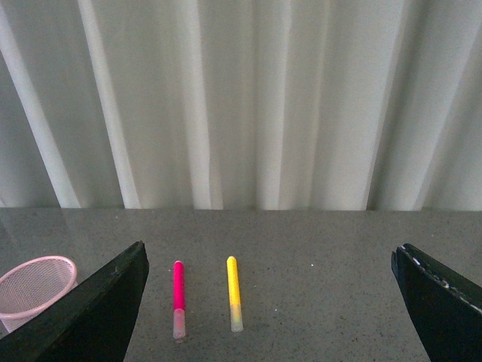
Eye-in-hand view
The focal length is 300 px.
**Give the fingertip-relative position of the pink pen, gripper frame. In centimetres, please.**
9.6 centimeters to the left, then 28.9 centimeters down, then 20.7 centimeters forward

